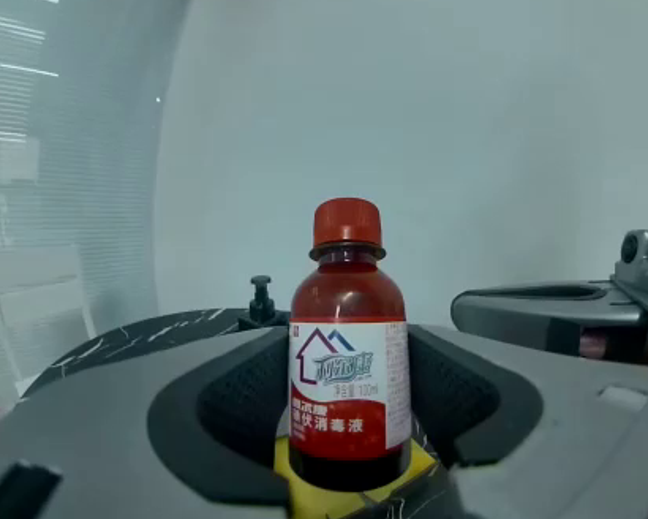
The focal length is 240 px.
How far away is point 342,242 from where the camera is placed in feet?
0.346

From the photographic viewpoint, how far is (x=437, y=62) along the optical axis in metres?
0.466

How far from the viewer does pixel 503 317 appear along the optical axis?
107mm

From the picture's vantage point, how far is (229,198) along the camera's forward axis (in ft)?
3.305

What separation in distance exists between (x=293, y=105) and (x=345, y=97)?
0.232m

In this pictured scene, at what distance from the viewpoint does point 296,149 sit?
80.3 cm

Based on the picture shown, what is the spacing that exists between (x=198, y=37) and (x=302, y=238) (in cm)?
124.3

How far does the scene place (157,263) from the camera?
3.677 feet

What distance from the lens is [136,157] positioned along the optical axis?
903mm

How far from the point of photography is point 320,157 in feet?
2.477

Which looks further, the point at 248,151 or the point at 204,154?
the point at 204,154

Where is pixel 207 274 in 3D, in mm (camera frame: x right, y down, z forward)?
(-574, 89, 1161)

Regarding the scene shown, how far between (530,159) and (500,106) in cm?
15.3

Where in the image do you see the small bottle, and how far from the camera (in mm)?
(350, 355), 100 mm

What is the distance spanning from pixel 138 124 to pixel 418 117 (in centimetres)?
120.0

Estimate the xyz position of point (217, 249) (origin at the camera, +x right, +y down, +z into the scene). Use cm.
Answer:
(-50.0, -3.6, 109.5)

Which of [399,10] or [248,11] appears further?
[248,11]

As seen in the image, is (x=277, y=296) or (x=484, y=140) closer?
(x=484, y=140)
